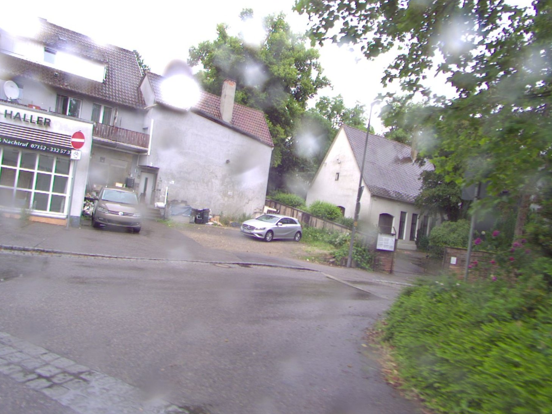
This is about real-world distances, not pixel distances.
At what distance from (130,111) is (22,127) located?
39.8 feet

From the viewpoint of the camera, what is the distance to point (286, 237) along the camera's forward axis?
21499 millimetres

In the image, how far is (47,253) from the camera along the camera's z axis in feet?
27.8

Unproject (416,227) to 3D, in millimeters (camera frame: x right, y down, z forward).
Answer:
(12631, 1767, 33593)

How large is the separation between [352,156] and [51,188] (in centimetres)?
2505

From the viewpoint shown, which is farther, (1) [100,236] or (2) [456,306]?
(1) [100,236]

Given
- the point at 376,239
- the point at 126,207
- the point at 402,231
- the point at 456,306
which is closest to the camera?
the point at 456,306

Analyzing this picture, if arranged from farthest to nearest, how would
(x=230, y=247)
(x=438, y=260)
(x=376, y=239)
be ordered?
(x=438, y=260) > (x=376, y=239) > (x=230, y=247)

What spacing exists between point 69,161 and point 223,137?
550 inches

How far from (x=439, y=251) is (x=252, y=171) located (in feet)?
46.0

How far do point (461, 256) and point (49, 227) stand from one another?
2006cm

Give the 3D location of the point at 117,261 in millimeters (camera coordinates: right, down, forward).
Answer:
(-3983, 1316, 9411)

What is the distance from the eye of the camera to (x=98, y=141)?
23.2 m

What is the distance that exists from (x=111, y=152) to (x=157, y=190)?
368 centimetres

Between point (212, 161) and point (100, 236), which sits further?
point (212, 161)

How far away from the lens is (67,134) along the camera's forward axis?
13794 millimetres

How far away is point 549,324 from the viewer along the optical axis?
136 inches

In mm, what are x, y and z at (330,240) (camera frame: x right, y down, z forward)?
(3102, 1860, 21281)

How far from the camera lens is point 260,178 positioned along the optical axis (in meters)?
28.8

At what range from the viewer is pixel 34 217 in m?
13.0

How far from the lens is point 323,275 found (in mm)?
13900

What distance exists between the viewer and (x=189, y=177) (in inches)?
1024

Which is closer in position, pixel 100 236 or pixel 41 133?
pixel 100 236
